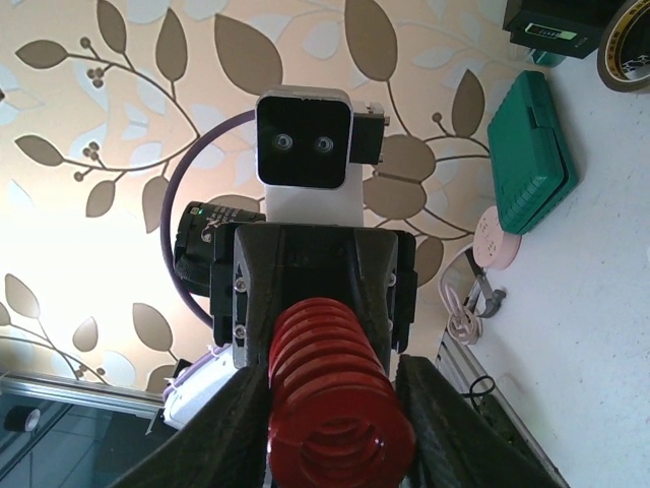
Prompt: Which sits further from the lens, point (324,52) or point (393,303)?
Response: point (324,52)

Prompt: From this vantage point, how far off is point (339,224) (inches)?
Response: 8.6in

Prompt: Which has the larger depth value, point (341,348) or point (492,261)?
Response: point (492,261)

